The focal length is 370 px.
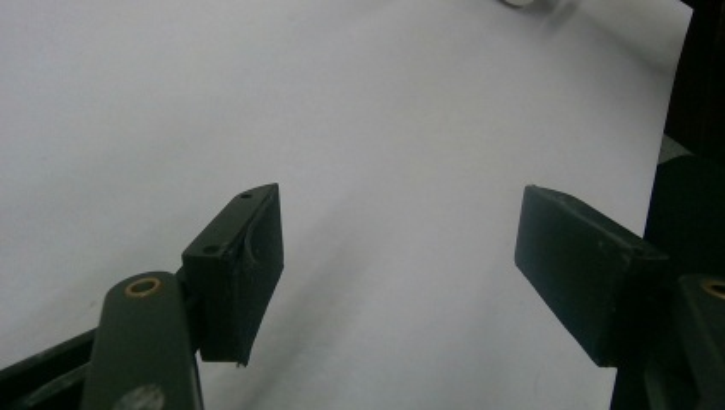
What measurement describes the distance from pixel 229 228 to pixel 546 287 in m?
0.08

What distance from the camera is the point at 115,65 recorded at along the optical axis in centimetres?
18.0

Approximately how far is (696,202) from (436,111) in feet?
0.64

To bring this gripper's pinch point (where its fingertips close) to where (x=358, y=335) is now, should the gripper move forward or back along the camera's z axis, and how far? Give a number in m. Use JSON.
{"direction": "forward", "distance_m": 0.035}

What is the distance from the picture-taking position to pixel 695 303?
0.06 m

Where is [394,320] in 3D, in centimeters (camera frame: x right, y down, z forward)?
(1.3, 4.8, 15.4)

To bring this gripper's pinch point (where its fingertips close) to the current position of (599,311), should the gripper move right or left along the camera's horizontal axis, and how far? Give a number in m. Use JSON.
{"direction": "right", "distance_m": 0.039}

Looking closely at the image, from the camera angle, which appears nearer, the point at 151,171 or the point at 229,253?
the point at 229,253

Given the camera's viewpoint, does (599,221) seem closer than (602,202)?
Yes

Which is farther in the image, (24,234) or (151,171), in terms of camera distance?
(151,171)

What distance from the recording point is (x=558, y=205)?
8.9cm

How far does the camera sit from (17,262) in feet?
0.42

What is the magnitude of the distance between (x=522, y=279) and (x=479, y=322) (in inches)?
1.38

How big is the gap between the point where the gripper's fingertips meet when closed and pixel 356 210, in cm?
6.5

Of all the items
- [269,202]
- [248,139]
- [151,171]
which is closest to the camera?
[269,202]

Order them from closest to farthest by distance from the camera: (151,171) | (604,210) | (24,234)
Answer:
(24,234) → (151,171) → (604,210)

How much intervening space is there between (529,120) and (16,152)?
26.9 cm

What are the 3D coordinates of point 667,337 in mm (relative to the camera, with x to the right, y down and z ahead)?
(55, 24, 66)

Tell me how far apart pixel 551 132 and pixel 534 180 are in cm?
4.9

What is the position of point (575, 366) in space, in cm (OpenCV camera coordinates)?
(9.5, 7.2, 16.5)

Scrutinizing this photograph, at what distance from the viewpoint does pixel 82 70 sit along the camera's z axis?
174 mm

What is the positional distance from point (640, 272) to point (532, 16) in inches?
12.41

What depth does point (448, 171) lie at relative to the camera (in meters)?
0.20

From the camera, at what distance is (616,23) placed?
1.147 ft

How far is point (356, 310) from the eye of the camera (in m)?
0.15

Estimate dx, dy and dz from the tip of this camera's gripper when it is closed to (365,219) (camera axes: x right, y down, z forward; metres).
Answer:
(-0.009, 0.005, 0.063)

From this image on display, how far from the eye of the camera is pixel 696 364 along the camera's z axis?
0.182ft
